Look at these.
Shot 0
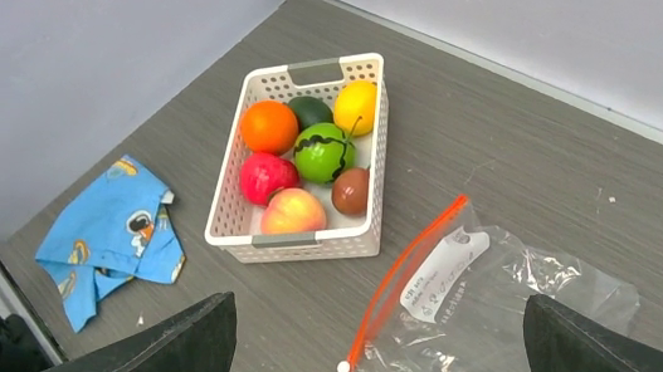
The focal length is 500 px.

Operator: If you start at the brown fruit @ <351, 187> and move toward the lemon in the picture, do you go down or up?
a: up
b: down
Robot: a
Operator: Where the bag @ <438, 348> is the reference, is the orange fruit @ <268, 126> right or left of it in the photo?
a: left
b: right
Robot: a
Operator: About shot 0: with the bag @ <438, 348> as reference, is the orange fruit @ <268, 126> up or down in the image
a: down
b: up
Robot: b
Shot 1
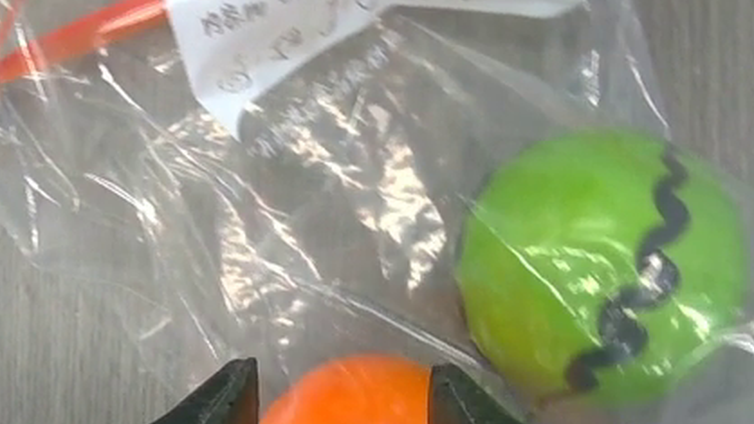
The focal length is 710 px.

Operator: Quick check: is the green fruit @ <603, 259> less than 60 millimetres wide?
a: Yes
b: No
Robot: b
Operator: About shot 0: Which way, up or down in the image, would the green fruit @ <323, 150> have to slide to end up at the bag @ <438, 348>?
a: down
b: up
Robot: a
